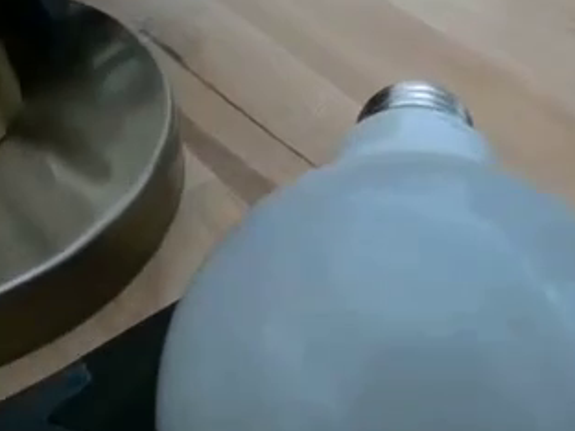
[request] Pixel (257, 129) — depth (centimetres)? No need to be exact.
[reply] 15
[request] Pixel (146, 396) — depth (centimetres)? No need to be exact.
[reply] 7
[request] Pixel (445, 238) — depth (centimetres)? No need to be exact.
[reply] 6
